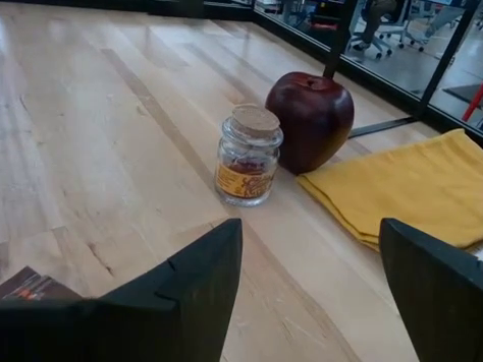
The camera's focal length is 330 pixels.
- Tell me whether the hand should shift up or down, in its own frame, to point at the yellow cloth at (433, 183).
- down
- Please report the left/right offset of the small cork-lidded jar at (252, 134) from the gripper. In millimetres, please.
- left: 31 mm
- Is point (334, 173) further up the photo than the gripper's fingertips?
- yes
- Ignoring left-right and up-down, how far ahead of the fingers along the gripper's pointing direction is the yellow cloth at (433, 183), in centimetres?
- 18.1 cm
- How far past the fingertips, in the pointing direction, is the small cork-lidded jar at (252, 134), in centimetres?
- 10.3 cm
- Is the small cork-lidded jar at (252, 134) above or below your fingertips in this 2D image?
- above
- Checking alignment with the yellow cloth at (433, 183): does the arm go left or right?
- right
